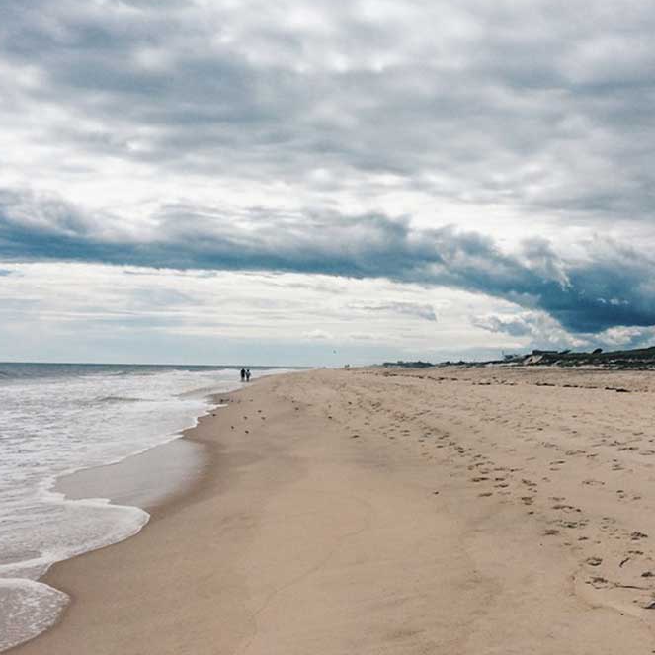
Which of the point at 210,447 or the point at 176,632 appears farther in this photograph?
the point at 210,447

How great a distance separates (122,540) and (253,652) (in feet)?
13.9

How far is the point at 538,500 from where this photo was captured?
8691mm

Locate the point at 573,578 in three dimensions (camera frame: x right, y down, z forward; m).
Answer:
(2.10, 2.15, 5.72)

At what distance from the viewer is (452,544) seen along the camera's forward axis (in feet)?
23.3

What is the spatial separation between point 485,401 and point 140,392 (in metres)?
32.0

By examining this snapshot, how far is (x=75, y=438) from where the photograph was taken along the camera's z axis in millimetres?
19943

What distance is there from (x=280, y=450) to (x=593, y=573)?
11255 mm

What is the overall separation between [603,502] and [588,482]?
46.5 inches

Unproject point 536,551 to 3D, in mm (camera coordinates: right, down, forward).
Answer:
(2055, 2202, 6574)

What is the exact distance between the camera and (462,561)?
6.48 m

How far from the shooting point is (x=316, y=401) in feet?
108

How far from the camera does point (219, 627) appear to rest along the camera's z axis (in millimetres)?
5375

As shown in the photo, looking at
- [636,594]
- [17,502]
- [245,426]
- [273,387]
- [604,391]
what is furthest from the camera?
[273,387]

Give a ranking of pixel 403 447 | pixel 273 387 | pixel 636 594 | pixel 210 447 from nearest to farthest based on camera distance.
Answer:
pixel 636 594, pixel 403 447, pixel 210 447, pixel 273 387

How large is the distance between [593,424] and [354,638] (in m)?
12.4

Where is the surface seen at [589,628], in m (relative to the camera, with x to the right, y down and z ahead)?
(1.82, 2.10, 4.66)

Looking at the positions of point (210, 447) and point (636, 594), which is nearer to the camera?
point (636, 594)

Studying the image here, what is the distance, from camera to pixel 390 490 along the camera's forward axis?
10.3 meters

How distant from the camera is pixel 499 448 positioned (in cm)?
1320

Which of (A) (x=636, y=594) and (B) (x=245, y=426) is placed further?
(B) (x=245, y=426)

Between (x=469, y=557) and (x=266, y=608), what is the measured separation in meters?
2.11

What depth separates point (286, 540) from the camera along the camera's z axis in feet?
26.0
